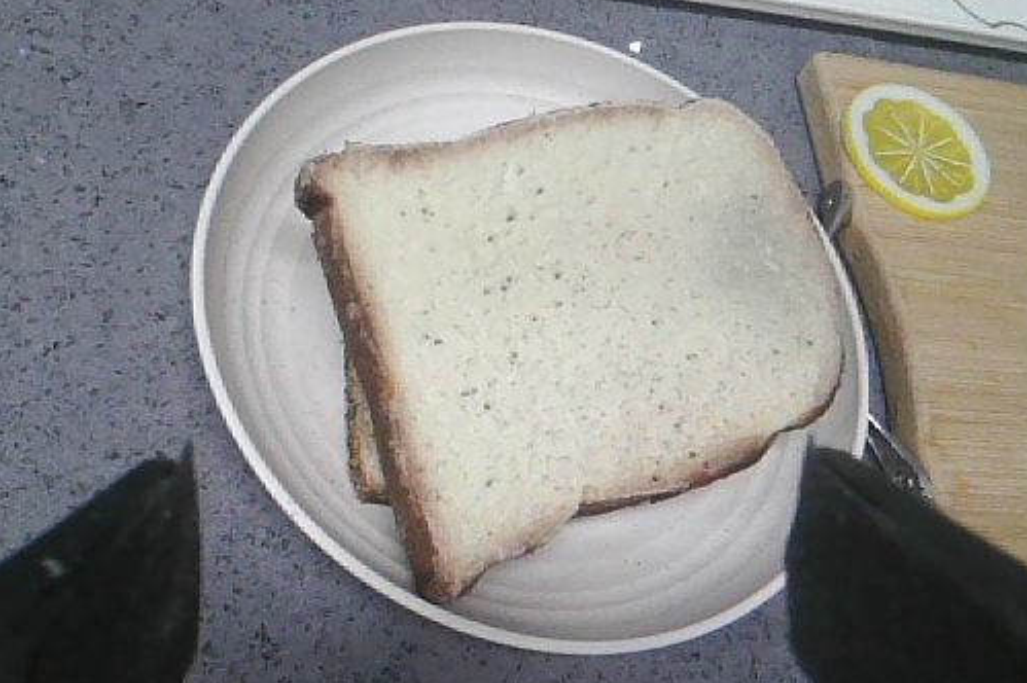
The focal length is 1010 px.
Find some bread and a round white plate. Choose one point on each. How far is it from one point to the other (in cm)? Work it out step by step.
Bread: at (587, 303), depth ≈ 26.1 cm
Round white plate: at (657, 574), depth ≈ 27.4 cm
Difference in the image plane ≈ 7.7 cm
Depth difference = 27.4 - 26.1 = 1.3 cm
Straight-line distance = √(difference in the image plane² + depth difference²) = √(7.7² + 1.3²) = 7.8 cm
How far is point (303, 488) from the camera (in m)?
0.251
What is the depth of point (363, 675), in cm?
24.5
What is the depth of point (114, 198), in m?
0.291
